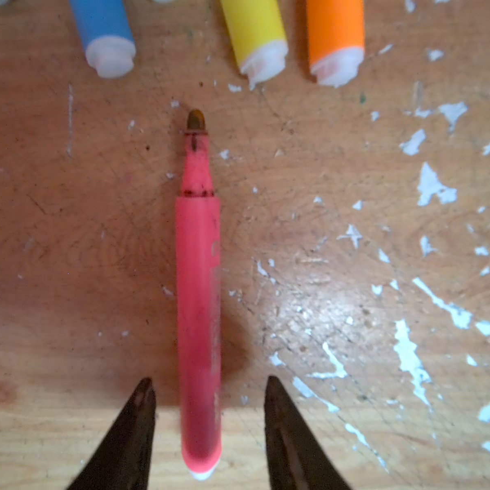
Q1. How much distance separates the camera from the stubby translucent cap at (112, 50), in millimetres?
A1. Estimated at 82mm.

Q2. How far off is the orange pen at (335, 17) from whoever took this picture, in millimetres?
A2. Estimated at 80mm.

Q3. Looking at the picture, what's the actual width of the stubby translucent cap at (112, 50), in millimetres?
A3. 14mm or so.

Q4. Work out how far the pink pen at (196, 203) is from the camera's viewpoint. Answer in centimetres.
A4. Somewhere near 9cm.

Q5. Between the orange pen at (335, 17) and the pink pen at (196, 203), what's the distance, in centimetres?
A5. The distance is about 6cm.

